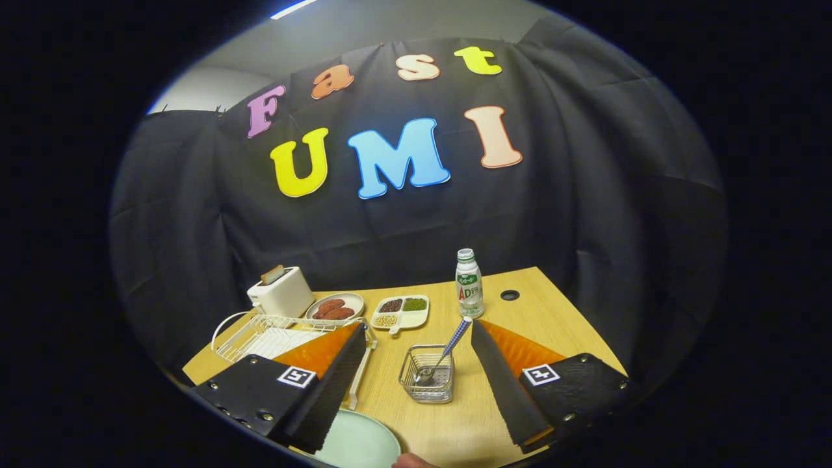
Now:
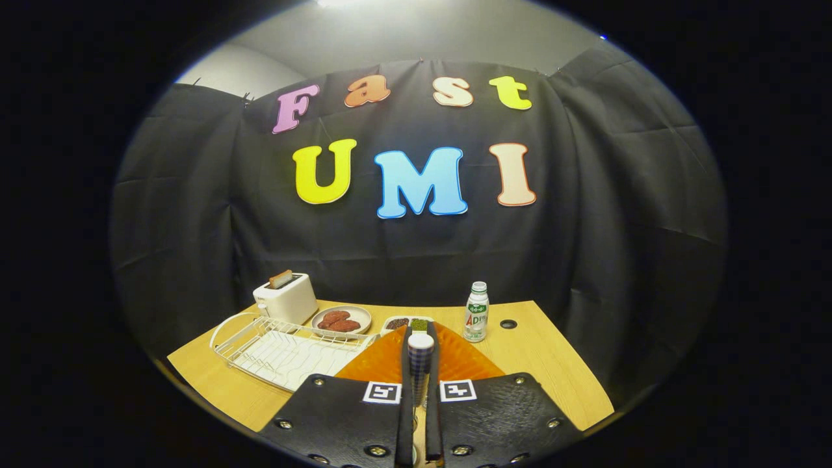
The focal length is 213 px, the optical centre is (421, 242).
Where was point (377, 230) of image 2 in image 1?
[362, 212]
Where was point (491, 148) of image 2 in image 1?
[466, 113]
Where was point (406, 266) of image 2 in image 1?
[397, 246]
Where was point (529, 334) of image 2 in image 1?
[534, 305]
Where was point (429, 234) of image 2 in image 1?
[415, 208]
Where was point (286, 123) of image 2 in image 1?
[259, 126]
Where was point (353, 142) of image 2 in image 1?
[325, 130]
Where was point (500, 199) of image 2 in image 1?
[484, 162]
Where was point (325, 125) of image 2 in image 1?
[296, 120]
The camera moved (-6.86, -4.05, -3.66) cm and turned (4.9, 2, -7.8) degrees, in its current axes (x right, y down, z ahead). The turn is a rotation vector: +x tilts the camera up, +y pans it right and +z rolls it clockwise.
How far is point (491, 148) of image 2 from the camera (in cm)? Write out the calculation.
In image 1: (466, 113)
Lens distortion: too large to triangulate
Depth by eye: about 75.6 cm
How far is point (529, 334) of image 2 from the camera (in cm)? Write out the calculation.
In image 1: (534, 305)
Lens distortion: too large to triangulate
Depth by eye: about 51.1 cm
